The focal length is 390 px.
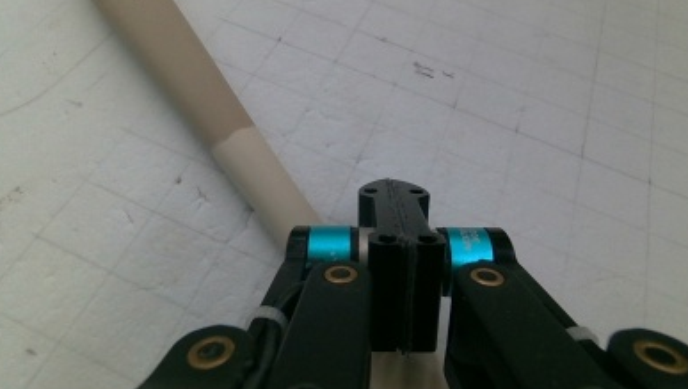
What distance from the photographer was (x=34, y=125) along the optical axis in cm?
12.4

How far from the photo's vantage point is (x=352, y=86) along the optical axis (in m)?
0.140

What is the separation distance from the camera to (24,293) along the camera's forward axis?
0.332 feet

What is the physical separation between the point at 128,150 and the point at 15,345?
0.059m

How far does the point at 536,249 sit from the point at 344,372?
91 mm

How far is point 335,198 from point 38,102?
0.337ft

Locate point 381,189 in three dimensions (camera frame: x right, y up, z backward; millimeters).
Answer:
(9, 1, -94)

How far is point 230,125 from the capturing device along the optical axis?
0.402 feet

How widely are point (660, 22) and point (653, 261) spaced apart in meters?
0.122

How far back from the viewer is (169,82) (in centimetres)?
13.0

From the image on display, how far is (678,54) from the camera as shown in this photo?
0.163 meters

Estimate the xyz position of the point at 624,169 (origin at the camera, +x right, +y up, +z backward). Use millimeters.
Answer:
(99, 9, -133)

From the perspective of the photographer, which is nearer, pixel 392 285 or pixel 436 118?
pixel 392 285

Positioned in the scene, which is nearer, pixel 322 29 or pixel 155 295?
pixel 155 295

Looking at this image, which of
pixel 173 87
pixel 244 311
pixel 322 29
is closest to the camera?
pixel 244 311

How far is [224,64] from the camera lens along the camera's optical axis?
0.141 m

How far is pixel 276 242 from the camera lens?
0.362 ft

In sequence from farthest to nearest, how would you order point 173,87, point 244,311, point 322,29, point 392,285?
point 322,29, point 173,87, point 244,311, point 392,285

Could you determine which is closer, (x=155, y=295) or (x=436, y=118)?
(x=155, y=295)

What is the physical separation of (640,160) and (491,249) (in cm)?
10.1

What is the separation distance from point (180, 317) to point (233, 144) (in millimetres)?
51

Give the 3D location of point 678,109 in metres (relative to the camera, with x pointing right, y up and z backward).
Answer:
(0.132, 0.034, -0.148)

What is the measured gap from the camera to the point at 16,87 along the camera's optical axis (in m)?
0.130
